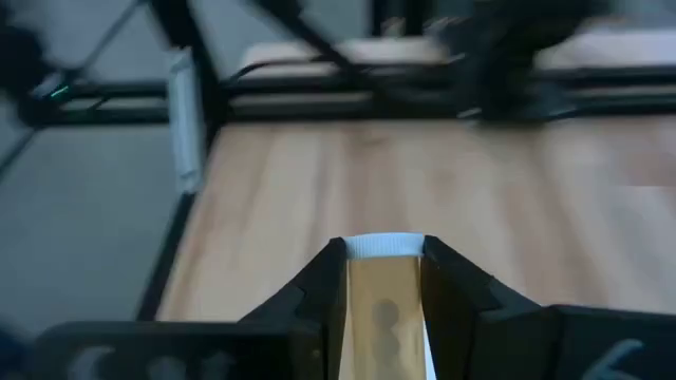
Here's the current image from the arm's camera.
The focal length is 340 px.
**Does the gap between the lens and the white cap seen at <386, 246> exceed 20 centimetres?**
No.

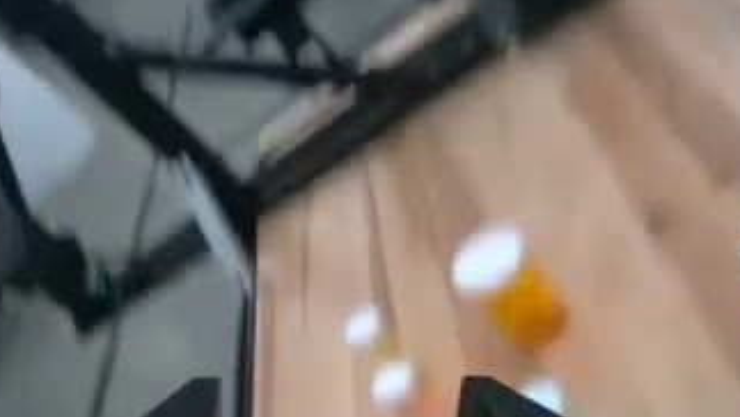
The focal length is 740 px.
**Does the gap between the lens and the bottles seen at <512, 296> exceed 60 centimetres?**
No.

